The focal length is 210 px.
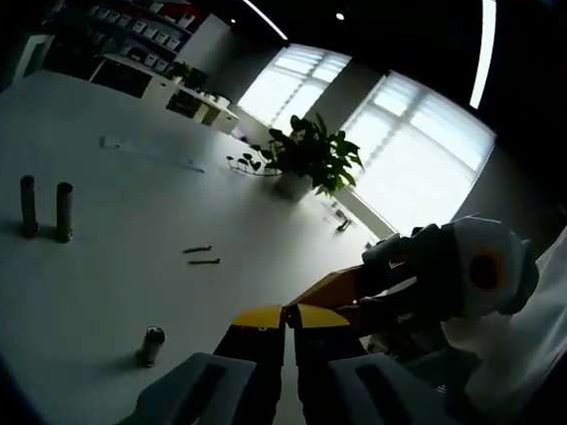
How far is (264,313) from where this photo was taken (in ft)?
0.318

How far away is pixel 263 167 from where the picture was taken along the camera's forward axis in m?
1.015

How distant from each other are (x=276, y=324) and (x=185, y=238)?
253 mm

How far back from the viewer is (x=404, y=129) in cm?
215.2

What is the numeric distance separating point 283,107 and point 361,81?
4.591 feet

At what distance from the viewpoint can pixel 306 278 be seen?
430mm

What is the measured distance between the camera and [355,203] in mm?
2397

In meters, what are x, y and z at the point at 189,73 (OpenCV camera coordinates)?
(-1.414, -2.085, 2.429)

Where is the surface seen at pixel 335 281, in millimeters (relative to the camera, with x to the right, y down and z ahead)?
(33, 43, 124)

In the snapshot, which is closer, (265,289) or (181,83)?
(265,289)

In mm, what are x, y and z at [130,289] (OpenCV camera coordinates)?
(-160, 80, 168)

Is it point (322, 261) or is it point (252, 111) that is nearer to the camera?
point (322, 261)

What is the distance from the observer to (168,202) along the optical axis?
0.332 meters

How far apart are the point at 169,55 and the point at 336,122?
4153 millimetres

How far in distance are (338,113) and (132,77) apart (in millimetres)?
4161

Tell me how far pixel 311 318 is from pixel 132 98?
1.023 metres

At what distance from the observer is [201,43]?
3561 mm

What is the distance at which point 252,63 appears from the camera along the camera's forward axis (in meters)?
3.878

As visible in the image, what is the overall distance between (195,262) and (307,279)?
9.80 inches

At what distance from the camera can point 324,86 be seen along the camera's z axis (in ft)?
9.444

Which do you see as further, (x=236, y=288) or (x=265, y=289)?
(x=265, y=289)

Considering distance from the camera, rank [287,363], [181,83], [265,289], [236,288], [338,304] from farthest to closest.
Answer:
[181,83] > [265,289] > [236,288] > [287,363] > [338,304]

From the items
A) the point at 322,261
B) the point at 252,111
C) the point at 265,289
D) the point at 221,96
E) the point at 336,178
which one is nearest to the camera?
the point at 265,289
